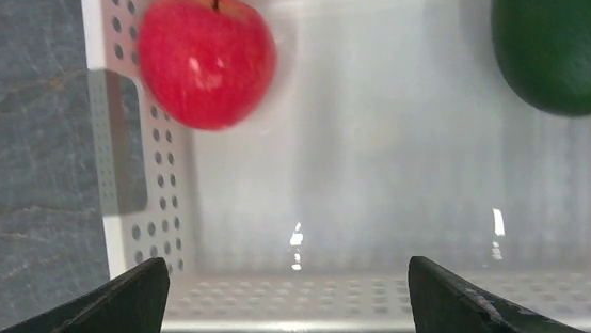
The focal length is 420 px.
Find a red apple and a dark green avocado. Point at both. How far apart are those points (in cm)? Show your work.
Red apple: pixel (206, 59), depth ≈ 21.9 cm
Dark green avocado: pixel (563, 37), depth ≈ 20.5 cm
Difference in the image plane ≈ 18.1 cm
Depth difference = 21.9 - 20.5 = 1.4 cm
Distance = √(difference in the image plane² + depth difference²) = √(18.1² + 1.4²) = 18.2 cm
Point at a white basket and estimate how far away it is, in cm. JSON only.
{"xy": [147, 224], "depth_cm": 25.3}
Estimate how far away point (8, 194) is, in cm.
33.4
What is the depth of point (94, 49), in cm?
22.0
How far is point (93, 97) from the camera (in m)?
0.223
